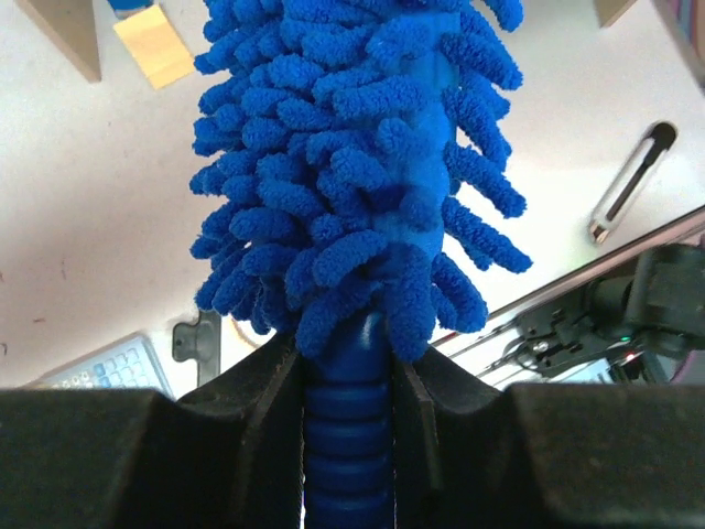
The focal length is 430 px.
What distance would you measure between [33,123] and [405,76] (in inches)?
18.88

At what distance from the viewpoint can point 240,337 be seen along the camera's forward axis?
41.8cm

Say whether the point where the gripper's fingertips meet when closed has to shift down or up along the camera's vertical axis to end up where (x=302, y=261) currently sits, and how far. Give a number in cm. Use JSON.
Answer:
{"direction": "up", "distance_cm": 1.8}

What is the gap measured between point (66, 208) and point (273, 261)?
414mm

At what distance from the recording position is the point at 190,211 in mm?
433

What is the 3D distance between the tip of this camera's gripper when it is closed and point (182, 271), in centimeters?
32.2

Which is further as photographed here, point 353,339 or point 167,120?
point 167,120

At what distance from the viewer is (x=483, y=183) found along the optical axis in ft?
0.342

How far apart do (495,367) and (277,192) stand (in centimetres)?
40.1

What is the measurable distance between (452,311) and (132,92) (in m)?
0.458

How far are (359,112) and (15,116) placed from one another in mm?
488

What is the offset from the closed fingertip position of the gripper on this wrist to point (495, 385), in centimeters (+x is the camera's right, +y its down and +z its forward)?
(14.8, 10.6, 29.4)

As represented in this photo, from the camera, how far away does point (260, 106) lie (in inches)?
4.09

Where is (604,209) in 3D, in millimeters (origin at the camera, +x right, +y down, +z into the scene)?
(273, -59, 466)

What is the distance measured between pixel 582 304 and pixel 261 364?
43.8 centimetres

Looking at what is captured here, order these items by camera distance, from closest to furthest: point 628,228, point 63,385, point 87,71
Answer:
point 63,385, point 87,71, point 628,228

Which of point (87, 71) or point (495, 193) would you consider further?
point (87, 71)

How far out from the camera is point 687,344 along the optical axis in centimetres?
33.2

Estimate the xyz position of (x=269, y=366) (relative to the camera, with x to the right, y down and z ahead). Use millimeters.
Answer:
(-18, 22, 94)

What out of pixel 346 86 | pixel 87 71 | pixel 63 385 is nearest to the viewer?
pixel 346 86

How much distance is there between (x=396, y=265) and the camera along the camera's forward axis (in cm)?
9.9

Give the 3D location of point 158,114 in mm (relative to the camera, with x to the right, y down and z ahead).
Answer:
(-200, -154, 441)

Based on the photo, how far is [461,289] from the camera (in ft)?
0.351

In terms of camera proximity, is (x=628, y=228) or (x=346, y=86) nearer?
(x=346, y=86)

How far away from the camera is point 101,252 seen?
1.376 ft

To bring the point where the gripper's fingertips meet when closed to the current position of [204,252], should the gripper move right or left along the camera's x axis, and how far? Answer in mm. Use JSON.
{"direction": "left", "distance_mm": 41}

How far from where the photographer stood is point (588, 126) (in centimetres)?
48.6
